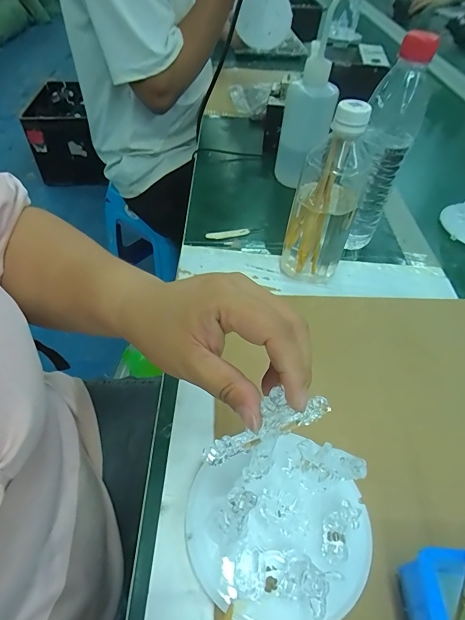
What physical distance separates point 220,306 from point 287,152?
458mm

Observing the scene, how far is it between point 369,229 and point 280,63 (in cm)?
84.1

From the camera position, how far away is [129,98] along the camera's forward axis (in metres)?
0.850

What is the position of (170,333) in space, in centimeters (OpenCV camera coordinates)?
(-3.4, 1.4, 20.2)

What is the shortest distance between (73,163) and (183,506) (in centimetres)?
213.2

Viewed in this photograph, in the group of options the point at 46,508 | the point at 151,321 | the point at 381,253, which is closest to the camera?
the point at 151,321

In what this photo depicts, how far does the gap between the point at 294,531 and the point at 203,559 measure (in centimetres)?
6.5

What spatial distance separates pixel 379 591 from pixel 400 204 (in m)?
0.540

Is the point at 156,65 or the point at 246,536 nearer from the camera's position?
the point at 246,536

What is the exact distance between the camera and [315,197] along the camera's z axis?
0.401 meters

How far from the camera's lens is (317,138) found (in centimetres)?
51.5

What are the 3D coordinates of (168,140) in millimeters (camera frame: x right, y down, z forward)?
(-154, -398, 883)

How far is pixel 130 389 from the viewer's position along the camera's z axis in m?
0.471

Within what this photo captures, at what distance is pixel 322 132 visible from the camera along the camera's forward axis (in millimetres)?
511

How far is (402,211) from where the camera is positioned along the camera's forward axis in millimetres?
590

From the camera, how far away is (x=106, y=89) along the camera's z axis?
0.818 m

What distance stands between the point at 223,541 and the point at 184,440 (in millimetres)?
86

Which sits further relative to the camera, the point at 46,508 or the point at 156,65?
the point at 156,65

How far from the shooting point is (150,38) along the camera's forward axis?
2.212 ft

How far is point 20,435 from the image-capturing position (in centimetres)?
20.3

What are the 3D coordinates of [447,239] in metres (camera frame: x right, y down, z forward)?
(0.312, -0.101, 0.547)

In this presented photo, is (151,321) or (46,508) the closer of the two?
(151,321)

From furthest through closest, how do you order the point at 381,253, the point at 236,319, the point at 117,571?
1. the point at 381,253
2. the point at 117,571
3. the point at 236,319
